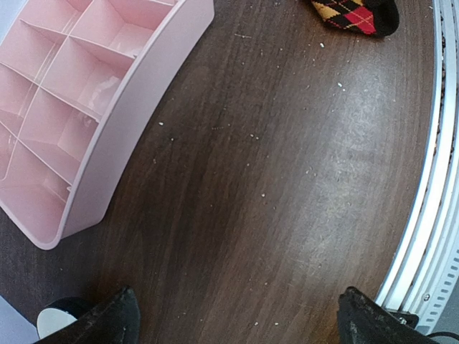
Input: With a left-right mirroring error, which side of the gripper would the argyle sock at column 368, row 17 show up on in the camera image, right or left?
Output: left
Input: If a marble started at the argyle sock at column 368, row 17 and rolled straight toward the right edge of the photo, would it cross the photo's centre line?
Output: no
